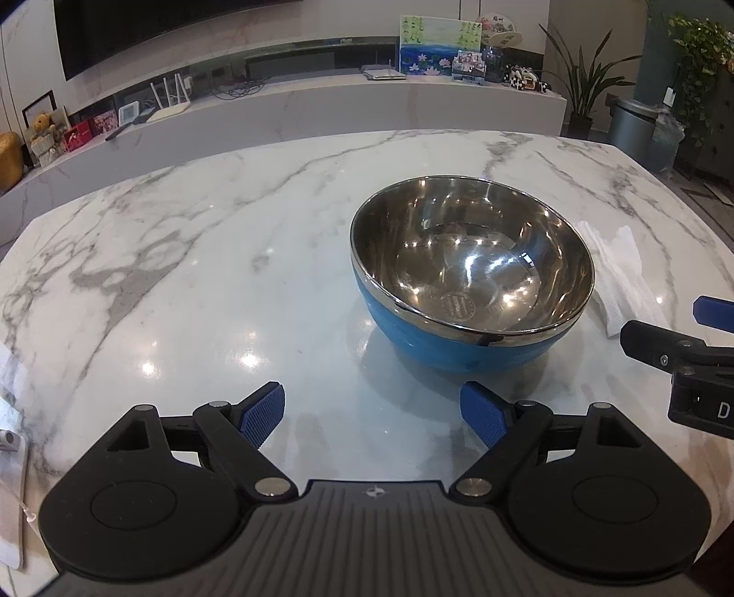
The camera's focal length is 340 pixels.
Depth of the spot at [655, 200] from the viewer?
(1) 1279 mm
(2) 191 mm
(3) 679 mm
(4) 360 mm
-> 4
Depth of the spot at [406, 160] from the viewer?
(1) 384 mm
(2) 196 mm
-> 1
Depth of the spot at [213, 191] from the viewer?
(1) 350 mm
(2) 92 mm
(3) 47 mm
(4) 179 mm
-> 1
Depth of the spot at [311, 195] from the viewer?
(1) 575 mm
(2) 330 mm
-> 2
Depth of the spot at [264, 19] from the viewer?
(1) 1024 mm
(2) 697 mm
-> 1
